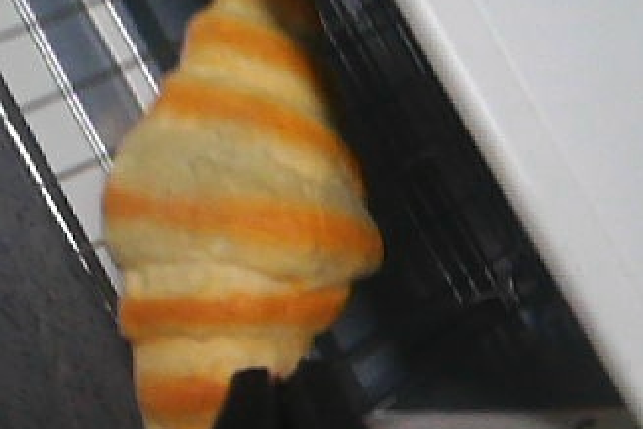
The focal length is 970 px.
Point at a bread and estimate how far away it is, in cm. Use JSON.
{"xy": [240, 228], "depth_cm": 25.2}
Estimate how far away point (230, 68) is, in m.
0.28
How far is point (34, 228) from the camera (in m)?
0.34
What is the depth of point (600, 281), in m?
0.20
